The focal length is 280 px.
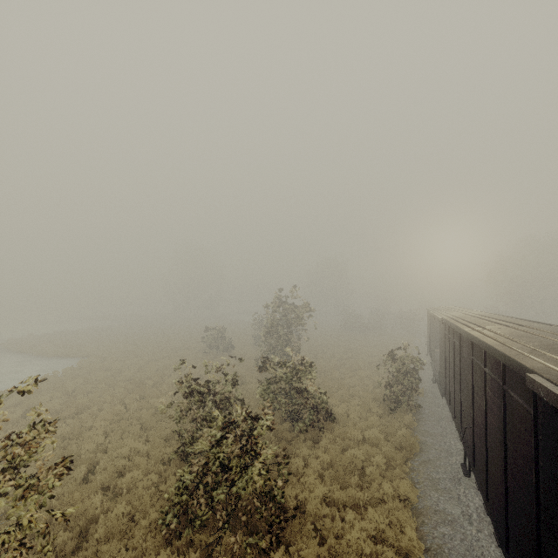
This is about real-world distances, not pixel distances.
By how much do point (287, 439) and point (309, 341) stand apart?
23683 millimetres

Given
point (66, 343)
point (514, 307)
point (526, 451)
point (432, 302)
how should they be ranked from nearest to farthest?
point (526, 451)
point (66, 343)
point (514, 307)
point (432, 302)

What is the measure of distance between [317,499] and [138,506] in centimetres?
518

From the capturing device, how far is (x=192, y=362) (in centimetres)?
2384

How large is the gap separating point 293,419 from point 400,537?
258 inches

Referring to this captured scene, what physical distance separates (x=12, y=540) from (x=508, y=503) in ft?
25.5

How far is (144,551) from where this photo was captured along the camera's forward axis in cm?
666

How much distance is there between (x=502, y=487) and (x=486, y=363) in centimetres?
226

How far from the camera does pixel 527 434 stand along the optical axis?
3998 mm

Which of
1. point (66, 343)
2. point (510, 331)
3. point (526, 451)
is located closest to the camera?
point (526, 451)

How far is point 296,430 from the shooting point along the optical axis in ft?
38.8

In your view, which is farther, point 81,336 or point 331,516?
point 81,336

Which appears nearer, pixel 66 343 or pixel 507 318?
pixel 507 318

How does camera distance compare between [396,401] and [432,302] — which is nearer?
[396,401]

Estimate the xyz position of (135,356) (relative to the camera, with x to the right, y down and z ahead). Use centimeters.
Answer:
(-1345, 724, 2617)

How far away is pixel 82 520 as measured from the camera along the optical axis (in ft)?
24.5

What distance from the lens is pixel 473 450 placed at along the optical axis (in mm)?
7188

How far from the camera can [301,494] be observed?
27.8ft

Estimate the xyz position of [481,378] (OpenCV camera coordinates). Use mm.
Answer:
(4720, 2324, 6496)
